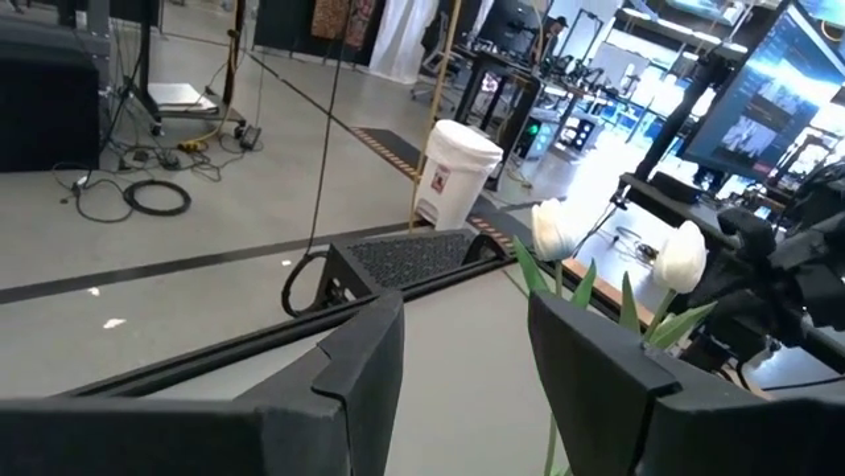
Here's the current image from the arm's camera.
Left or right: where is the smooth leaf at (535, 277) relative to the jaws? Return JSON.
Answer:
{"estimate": "right"}
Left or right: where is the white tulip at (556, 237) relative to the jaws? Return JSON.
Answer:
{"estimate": "right"}
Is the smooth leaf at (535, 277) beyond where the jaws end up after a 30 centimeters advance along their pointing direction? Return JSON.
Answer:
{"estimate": false}
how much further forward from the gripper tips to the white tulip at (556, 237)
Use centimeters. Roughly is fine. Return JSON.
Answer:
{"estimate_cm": 19}
